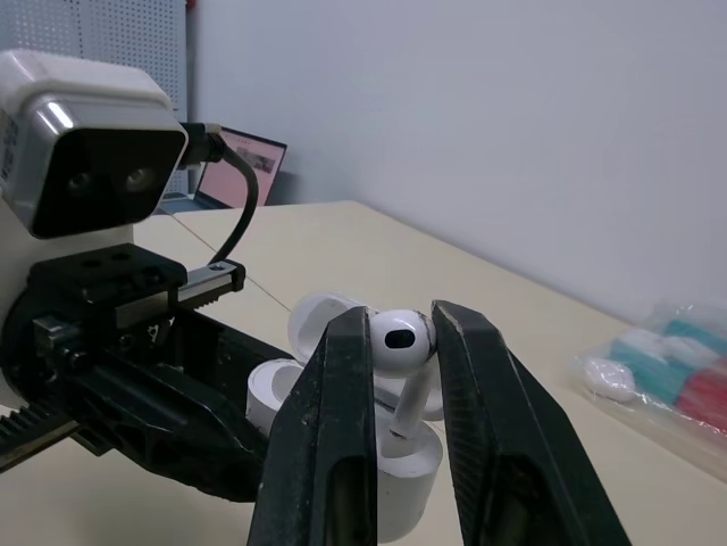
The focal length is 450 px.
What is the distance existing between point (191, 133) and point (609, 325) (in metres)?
0.59

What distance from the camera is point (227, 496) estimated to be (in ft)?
0.33

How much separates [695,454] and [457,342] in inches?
16.19

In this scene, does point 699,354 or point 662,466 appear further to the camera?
point 699,354

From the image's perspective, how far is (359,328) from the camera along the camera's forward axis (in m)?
0.08

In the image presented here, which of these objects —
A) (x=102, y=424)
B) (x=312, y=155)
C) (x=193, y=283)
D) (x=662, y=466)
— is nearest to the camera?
(x=102, y=424)

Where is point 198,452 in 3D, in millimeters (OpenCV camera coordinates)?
(-37, 39, 99)

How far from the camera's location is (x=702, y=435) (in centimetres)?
38.3

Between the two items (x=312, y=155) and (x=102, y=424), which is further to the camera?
(x=312, y=155)

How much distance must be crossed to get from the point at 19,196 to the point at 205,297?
6.9 centimetres

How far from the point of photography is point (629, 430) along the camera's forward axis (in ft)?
1.26

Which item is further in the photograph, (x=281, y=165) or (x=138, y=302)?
(x=281, y=165)

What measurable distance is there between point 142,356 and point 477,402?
11.4 cm

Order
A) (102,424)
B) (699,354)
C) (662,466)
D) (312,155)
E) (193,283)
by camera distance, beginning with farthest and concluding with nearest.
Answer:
(312,155) → (699,354) → (662,466) → (193,283) → (102,424)

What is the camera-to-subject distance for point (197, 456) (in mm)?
99

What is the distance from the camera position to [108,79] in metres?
0.12

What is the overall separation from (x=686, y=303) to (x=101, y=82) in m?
0.65

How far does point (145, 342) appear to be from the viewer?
143mm

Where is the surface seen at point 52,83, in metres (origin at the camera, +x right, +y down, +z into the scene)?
(-0.074, -0.046, 0.105)

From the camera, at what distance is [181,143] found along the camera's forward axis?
0.440ft

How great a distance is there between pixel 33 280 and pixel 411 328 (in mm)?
114

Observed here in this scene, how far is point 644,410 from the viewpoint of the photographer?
15.66 inches

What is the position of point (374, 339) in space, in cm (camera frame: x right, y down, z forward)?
(0.2, 1.3, 9.3)
